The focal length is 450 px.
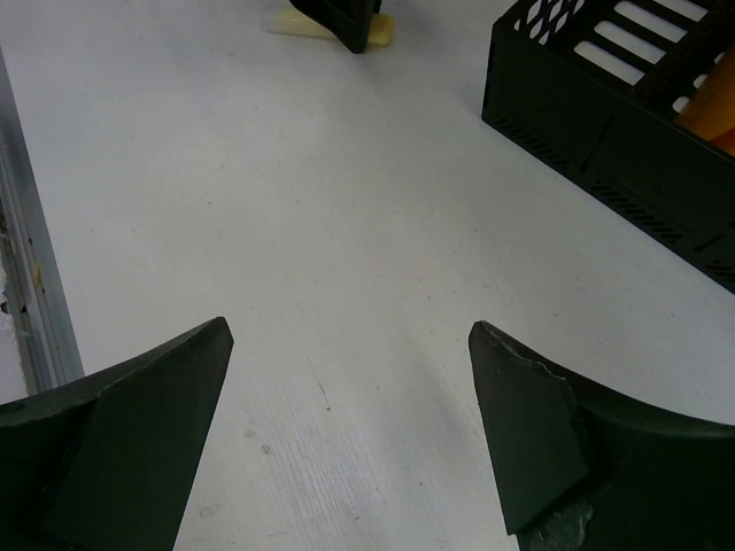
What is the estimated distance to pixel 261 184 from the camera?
349 millimetres

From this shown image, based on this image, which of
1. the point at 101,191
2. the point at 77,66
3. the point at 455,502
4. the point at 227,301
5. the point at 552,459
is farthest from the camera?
the point at 77,66

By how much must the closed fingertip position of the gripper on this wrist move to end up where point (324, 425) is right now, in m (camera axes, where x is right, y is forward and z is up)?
(-0.022, 0.140, -0.076)

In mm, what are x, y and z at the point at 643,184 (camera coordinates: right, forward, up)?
(160, 259, 57)

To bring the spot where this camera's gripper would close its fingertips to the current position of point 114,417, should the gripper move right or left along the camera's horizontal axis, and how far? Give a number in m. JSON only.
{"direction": "left", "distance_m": 0.041}

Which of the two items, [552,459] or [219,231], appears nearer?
[552,459]

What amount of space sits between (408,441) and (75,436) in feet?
0.76

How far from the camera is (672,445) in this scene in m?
0.05

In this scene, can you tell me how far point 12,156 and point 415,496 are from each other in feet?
1.54

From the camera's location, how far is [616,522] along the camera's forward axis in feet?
0.22

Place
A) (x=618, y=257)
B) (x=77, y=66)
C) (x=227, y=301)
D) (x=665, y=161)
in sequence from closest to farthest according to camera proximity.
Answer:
(x=665, y=161) < (x=618, y=257) < (x=227, y=301) < (x=77, y=66)

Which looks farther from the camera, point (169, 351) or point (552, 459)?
point (169, 351)

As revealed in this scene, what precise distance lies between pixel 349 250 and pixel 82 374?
0.22 meters

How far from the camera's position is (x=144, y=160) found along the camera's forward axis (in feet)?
1.23

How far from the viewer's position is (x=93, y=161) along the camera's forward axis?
383mm

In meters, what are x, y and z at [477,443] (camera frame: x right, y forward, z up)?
(0.066, 0.272, -0.098)

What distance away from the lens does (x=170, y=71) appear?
1.309 ft

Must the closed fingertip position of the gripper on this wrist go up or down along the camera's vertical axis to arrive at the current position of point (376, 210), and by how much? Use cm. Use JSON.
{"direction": "up", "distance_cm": 6.9}

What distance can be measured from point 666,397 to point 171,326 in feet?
1.08

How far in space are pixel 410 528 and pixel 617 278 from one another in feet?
0.66

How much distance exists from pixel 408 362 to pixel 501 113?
0.18 metres

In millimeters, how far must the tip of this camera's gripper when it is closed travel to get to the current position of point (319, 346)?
160

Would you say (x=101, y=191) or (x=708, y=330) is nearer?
(x=708, y=330)

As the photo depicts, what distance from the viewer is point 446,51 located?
0.36 m

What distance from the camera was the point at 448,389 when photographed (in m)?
0.28

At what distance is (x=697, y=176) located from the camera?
22.6 centimetres

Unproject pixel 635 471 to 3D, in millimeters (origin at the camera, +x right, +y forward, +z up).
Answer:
(36, 60, -26)
